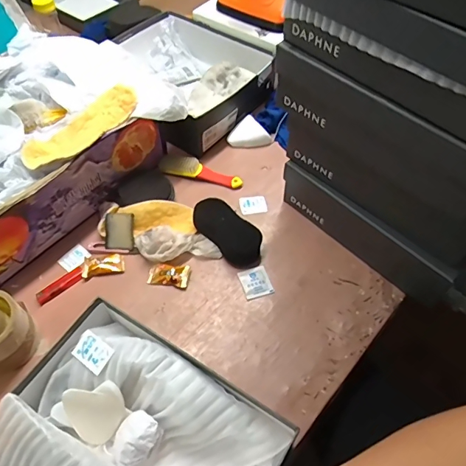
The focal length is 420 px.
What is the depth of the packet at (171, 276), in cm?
66.1
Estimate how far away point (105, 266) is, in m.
0.67
